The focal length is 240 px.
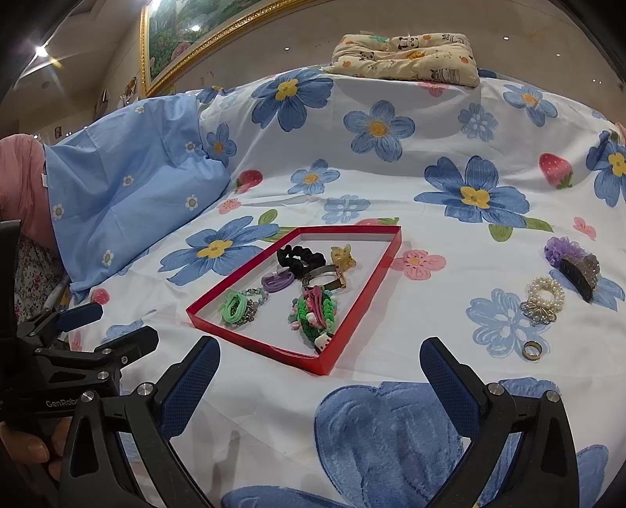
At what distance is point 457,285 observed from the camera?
0.857 feet

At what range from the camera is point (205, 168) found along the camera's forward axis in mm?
719

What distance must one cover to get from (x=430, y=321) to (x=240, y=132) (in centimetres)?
77.4

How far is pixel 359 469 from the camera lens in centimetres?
10.8

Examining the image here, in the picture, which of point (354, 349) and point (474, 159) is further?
point (474, 159)

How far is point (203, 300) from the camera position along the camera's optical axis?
31.0 cm

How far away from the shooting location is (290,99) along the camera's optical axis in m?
0.566

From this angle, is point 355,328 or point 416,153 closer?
point 355,328

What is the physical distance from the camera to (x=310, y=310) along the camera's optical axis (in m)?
0.239

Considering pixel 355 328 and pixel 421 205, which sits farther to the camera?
pixel 421 205

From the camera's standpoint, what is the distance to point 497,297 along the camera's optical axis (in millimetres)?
226

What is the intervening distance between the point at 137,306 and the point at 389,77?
0.789 m

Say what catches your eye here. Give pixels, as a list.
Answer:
- ring (531, 350)

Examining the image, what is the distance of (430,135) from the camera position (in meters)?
0.492

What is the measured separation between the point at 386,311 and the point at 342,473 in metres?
0.176

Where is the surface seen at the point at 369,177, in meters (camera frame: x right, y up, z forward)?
(0.132, 0.231, 0.575)

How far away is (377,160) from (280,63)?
0.646m

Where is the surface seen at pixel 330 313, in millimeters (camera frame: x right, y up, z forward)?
(12, -47, 247)
